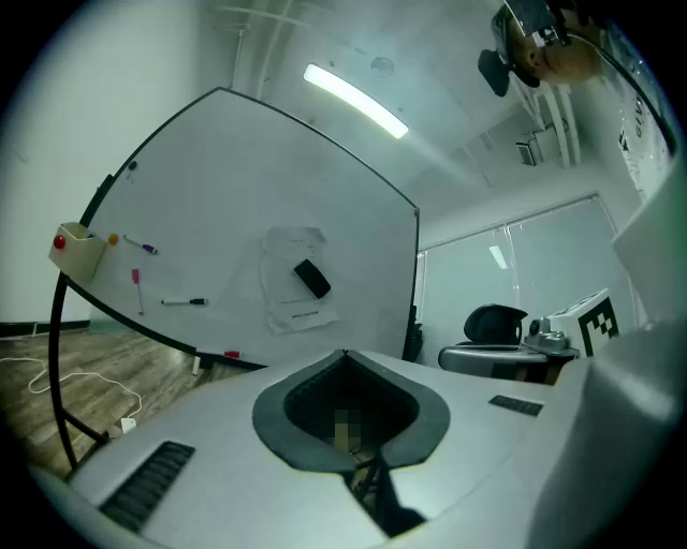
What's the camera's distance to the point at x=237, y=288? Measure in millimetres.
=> 385mm.
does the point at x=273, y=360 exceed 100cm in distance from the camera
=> No.
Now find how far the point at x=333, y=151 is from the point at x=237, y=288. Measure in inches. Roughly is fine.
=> 27in.
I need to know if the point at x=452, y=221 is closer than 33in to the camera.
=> No.
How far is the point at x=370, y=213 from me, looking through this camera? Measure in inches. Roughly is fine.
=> 27in.
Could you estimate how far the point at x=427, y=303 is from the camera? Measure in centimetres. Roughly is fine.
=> 210cm.
